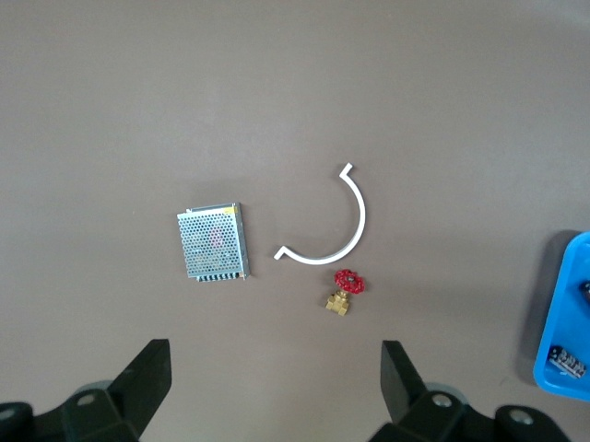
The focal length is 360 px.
Looking down the gripper's axis, how far ahead of the tips is the white curved clip?
[A] 425mm [B] 196mm [C] 626mm [D] 288mm
Answer: [A] 425mm
What about the red valve, within 960mm of the jaw tips?
[A] Yes [B] No
Answer: [A] Yes
Where is the white curved clip left-right relative to the gripper fingers, and how far?
[A] 37mm right [B] 37mm left
Answer: [A] 37mm right
